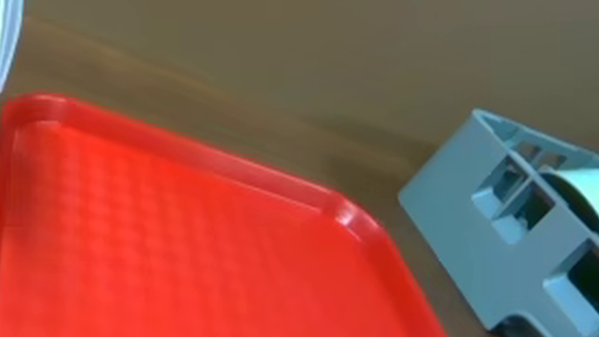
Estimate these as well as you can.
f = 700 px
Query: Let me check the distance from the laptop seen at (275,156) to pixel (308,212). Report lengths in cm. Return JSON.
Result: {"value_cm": null}
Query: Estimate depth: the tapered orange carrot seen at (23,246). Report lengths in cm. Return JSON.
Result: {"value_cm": null}
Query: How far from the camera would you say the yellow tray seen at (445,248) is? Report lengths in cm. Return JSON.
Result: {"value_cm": null}
